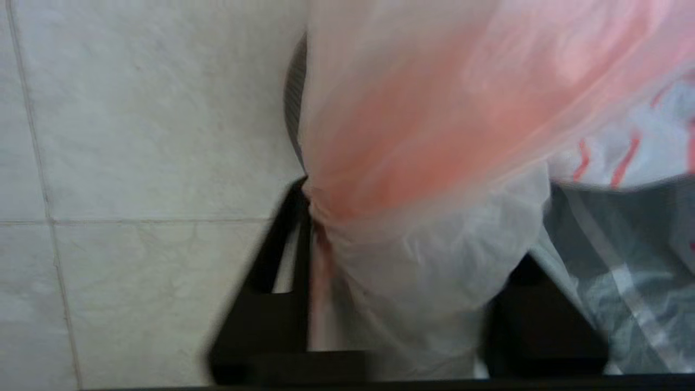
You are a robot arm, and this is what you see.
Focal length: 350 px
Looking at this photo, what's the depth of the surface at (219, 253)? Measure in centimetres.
Roughly 36.5 cm
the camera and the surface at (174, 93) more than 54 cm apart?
Nope
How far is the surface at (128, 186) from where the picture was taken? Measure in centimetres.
Roughly 30.9 cm
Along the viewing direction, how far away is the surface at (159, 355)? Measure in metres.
Roughly 0.392 m
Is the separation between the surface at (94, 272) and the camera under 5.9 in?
Nope
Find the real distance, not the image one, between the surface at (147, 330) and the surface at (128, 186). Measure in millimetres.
Roughly 168 mm
